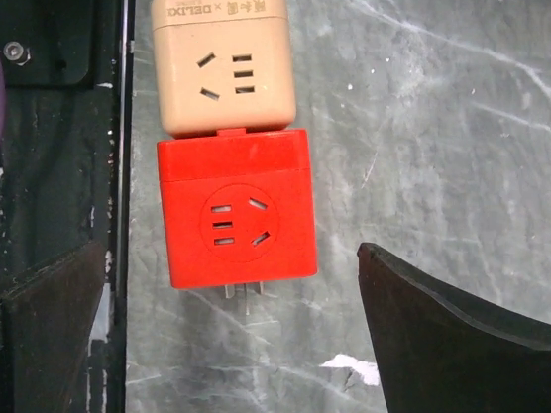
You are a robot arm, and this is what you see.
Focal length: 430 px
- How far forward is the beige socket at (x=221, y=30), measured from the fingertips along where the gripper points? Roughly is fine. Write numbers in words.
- Three inches.
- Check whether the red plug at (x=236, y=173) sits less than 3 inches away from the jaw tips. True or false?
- True.
